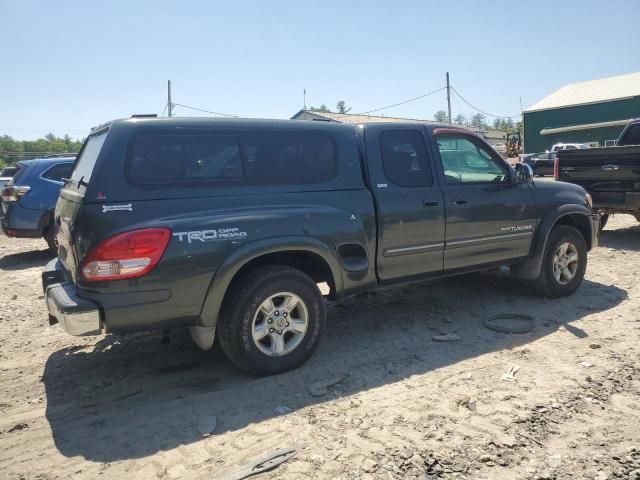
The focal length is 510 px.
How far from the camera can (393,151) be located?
15.0 feet

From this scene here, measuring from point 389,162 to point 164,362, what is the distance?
2.58 metres

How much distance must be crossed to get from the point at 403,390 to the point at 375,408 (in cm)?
34

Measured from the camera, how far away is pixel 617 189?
27.7 ft

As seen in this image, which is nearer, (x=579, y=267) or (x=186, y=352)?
(x=186, y=352)

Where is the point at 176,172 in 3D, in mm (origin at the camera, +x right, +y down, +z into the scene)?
(-995, -468, 3518)

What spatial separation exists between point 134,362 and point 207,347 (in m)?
0.96

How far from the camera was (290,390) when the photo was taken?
3680 mm

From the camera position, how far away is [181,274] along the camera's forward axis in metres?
3.38

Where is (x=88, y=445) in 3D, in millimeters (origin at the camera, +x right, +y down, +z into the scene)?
(-1386, 1231, 3037)

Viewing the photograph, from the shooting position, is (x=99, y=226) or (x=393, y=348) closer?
(x=99, y=226)

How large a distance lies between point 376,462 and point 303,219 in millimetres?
1794

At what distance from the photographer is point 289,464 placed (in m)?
2.81

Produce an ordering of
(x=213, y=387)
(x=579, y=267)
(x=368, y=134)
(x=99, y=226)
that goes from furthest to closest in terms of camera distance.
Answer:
(x=579, y=267) > (x=368, y=134) > (x=213, y=387) > (x=99, y=226)

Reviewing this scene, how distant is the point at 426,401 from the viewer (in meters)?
3.47

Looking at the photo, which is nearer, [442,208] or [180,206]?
[180,206]

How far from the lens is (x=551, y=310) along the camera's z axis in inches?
211

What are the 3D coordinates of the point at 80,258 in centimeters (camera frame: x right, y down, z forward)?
(-154, 12, 327)

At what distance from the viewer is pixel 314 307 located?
395 centimetres

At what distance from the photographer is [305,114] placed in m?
30.7

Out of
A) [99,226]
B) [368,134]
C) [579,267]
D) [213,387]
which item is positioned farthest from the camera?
[579,267]

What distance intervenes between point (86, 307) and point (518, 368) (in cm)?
317

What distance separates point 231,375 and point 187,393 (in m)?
0.39
